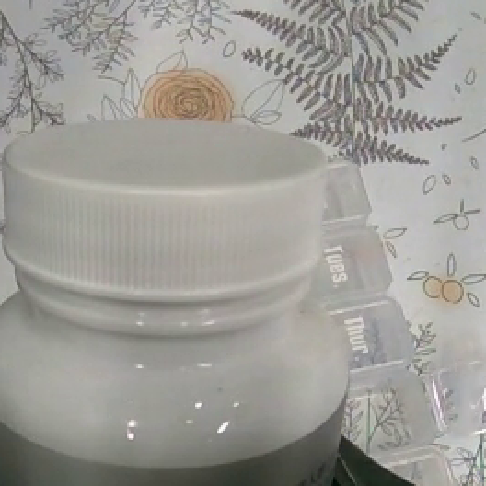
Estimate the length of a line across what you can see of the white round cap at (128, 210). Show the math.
Actual size ≈ 3.6 cm
Edges: (4, 210), (323, 210)
Size in the image = 323 - 4 = 319 px
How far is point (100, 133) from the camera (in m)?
0.093
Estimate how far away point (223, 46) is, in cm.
32.0
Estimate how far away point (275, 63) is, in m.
0.318
